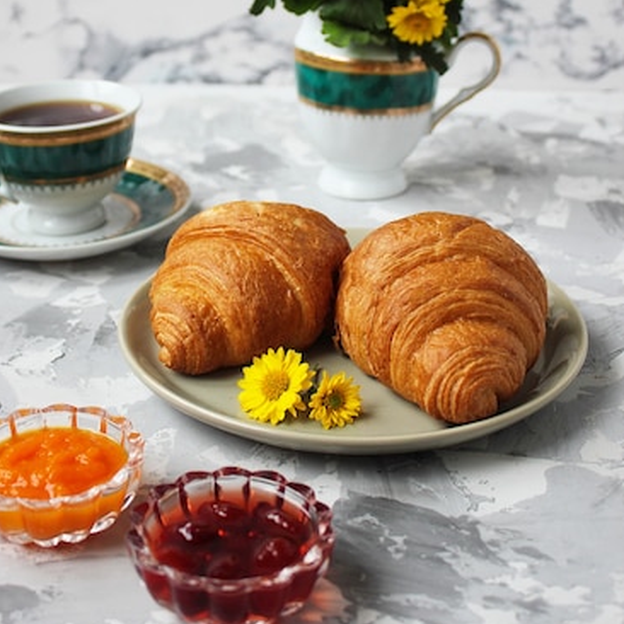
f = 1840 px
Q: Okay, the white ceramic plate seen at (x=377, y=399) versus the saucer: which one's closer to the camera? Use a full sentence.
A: From the camera's viewpoint, the closer of the white ceramic plate seen at (x=377, y=399) and the saucer is the white ceramic plate.
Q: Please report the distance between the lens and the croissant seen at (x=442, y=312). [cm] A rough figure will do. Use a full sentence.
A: The z-distance from the camera to the croissant seen at (x=442, y=312) is 87 centimeters.
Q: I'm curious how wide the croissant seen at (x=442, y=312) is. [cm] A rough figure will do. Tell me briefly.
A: The croissant seen at (x=442, y=312) is approximately 10 centimeters in width.
